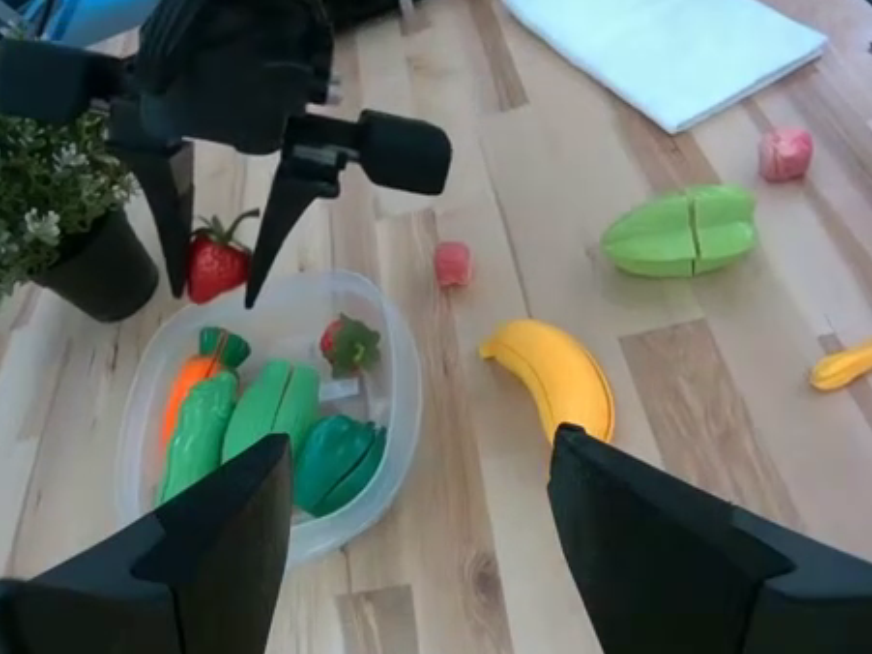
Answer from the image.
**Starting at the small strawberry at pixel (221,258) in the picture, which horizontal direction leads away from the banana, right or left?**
Left

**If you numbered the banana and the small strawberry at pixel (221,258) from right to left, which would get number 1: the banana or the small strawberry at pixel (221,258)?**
The banana

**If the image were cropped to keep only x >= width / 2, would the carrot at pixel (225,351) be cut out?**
Yes

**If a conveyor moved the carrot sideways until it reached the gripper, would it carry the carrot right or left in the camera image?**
Right

